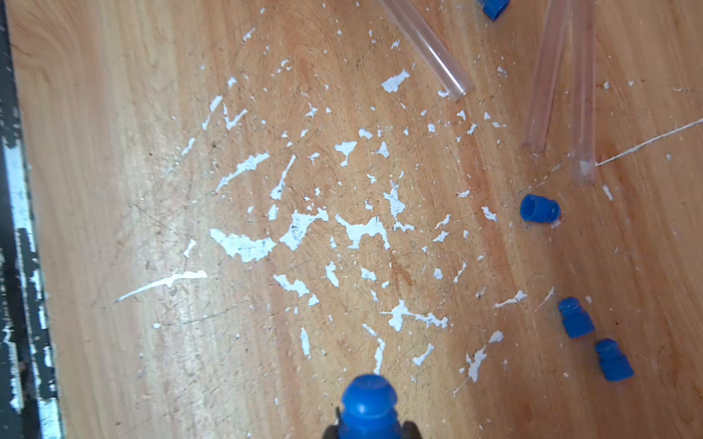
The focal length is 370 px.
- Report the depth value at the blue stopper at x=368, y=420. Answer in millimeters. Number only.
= 85
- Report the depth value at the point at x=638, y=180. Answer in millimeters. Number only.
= 246
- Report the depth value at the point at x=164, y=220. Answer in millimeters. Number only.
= 231
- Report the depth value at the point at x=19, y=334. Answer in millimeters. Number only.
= 221
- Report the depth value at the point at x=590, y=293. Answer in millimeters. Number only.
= 233
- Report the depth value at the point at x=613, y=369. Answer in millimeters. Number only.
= 215
